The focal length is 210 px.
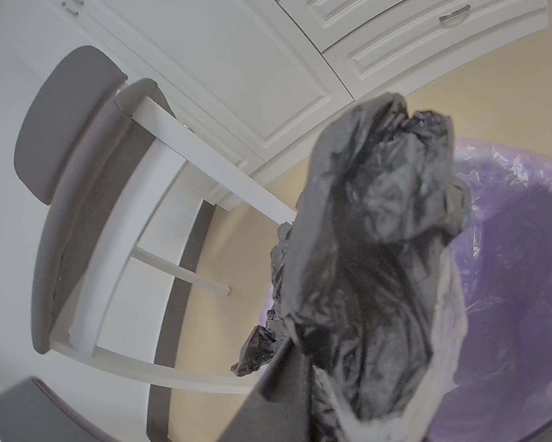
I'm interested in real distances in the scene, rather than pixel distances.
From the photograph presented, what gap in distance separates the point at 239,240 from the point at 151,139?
68.5 cm

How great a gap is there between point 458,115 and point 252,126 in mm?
626

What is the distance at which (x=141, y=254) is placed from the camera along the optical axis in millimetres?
564

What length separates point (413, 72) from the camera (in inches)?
18.11

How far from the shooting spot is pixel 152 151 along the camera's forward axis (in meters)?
0.194

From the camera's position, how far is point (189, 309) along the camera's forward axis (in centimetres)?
91.0

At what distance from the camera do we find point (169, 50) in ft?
1.649

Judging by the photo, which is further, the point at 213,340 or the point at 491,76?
the point at 213,340

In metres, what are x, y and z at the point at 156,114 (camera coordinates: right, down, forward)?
(-0.118, -0.099, 0.179)

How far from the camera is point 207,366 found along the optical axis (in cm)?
61.3

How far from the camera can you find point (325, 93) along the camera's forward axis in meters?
0.572

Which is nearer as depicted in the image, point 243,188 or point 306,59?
point 243,188

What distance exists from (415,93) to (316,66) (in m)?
0.323

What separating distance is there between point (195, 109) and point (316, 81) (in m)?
0.415

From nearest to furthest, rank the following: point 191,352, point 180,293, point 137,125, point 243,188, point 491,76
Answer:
1. point 137,125
2. point 243,188
3. point 491,76
4. point 191,352
5. point 180,293

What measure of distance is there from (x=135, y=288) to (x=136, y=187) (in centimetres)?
85.6

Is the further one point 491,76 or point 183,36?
point 183,36

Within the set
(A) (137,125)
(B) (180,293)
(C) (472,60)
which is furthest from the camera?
(B) (180,293)

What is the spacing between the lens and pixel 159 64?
0.536 metres

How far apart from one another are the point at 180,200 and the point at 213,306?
0.668m

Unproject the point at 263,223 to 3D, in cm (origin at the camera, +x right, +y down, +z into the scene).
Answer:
(-4.7, 0.9, 77.7)

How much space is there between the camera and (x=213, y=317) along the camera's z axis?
28.58 inches

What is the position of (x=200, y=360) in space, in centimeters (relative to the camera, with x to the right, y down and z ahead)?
(-28.1, 48.3, 65.9)
